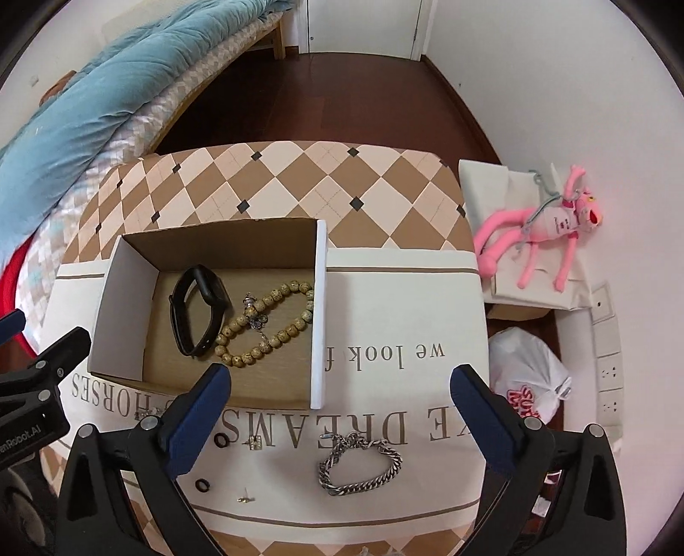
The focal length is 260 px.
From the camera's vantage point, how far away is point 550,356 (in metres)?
0.47

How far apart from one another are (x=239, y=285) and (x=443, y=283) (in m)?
0.19

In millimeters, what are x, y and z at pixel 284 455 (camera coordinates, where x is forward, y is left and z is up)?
(169, 45, -138)

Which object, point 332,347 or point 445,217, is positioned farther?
point 445,217

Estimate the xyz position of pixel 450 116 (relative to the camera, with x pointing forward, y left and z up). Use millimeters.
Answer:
(1142, -582, 876)

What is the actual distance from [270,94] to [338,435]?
1544 millimetres

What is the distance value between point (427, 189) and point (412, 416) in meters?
0.24

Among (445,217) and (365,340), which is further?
(445,217)

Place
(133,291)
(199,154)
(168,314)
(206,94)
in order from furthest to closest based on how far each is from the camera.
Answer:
(206,94) > (199,154) > (168,314) > (133,291)

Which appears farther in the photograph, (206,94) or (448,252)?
(206,94)

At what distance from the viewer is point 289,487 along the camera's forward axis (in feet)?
0.52

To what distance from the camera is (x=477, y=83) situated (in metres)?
0.91

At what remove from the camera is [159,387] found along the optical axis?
0.16m

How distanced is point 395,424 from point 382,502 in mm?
72

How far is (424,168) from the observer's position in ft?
0.98

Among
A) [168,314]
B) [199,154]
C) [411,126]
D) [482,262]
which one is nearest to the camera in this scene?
[168,314]

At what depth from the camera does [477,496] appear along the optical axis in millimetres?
152

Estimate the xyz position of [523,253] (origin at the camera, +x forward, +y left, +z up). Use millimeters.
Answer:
(566, -468, 70)

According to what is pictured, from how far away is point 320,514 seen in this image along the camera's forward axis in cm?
14.8

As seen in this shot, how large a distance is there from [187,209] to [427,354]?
0.29 metres

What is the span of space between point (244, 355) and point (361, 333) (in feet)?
0.32

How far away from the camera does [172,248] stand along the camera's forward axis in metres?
0.19

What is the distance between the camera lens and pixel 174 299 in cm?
19.6
